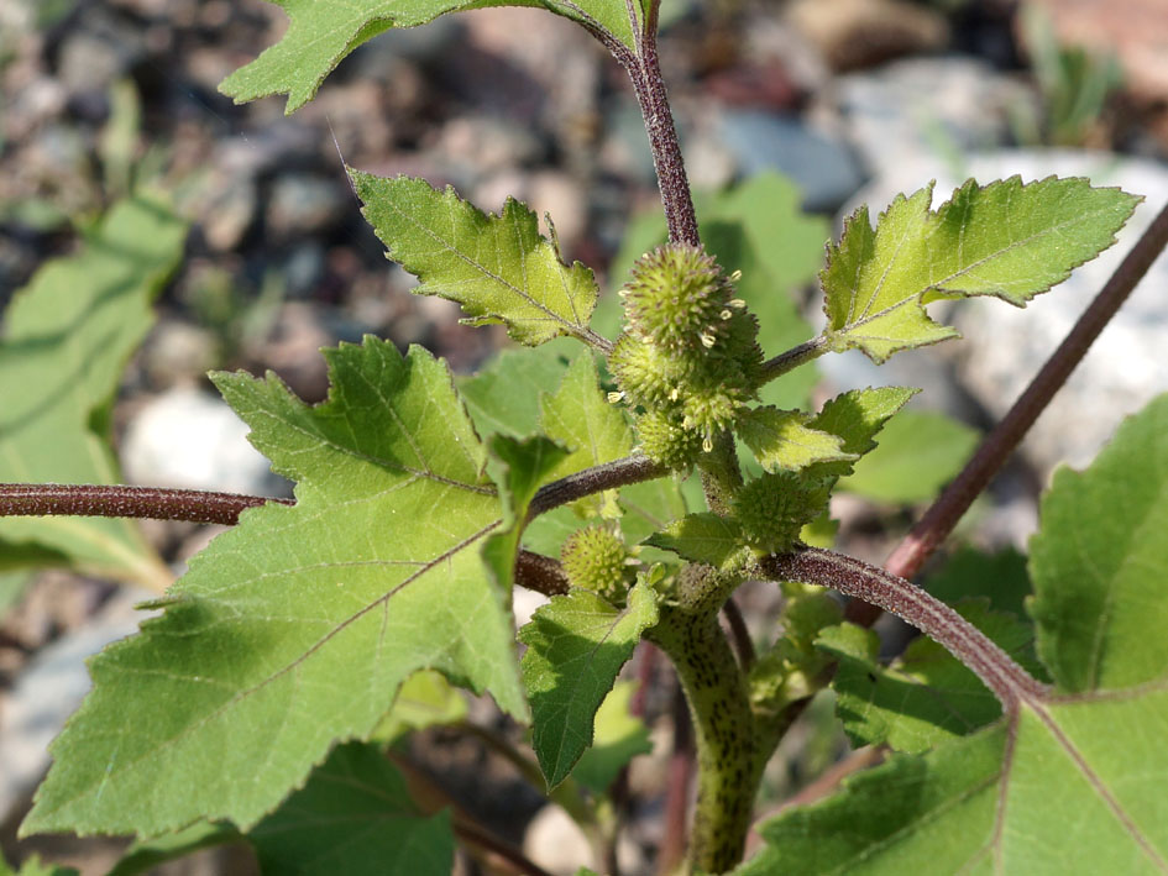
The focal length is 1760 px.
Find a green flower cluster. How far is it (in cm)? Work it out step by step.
Position in the image: (685, 353)
Edge pixels: (682, 247), (685, 467)
Span in the image = √((685 - 682)² + (467 - 247)²) = 220 px
Physical span ≈ 3.5 cm
Distance from the camera = focal length × physical span / span in the image = 1760 × 3.5 / 220 = 28.0 cm
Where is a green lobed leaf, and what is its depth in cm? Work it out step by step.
Position in the image: (300, 608)
Edge pixels: (104, 830), (464, 412)
Span in the image = √((464 - 104)² + (830 - 412)²) = 552 px
Physical span ≈ 8.4 cm
Distance from the camera = focal length × physical span / span in the image = 1760 × 8.4 / 552 = 26.8 cm
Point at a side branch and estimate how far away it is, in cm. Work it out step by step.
Position in the image: (915, 614)
Edge pixels: (766, 557), (1046, 691)
Span in the image = √((1046 - 766)² + (691 - 557)²) = 310 px
Physical span ≈ 4.8 cm
Distance from the camera = focal length × physical span / span in the image = 1760 × 4.8 / 310 = 27.3 cm
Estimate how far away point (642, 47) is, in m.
0.30
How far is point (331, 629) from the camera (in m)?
0.27
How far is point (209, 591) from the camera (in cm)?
27.0
